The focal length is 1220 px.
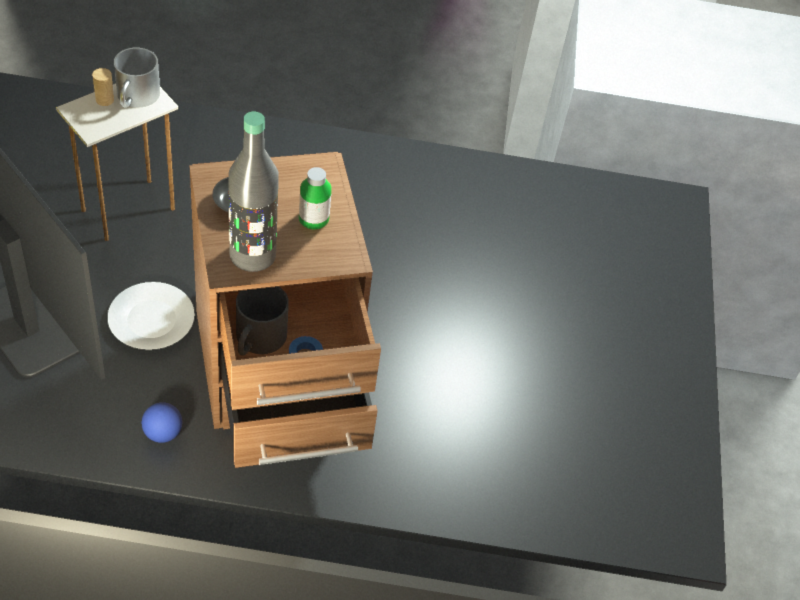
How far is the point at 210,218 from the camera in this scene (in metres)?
2.046

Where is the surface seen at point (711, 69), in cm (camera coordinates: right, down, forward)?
(72.4, -53.6, 284.3)

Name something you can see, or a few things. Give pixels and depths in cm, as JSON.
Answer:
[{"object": "mug", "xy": [261, 309], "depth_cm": 208.2}, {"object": "bottle", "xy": [315, 199], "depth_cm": 199.7}]

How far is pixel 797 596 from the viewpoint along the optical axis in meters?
3.048

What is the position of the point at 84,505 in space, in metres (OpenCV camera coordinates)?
(-0.776, 0.506, 3.009)

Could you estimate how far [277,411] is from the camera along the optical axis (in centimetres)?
213.5

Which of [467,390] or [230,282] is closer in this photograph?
[230,282]

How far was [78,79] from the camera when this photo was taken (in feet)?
12.963

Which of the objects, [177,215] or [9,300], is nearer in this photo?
[9,300]

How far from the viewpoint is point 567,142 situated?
288.9 cm

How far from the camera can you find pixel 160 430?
7.193ft

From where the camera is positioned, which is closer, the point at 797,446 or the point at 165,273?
the point at 165,273

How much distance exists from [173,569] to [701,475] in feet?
3.302

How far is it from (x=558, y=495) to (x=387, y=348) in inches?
17.60

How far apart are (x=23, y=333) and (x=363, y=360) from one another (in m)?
0.782

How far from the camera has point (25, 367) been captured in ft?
7.556

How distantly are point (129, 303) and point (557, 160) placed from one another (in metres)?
1.103

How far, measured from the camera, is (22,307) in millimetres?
2278
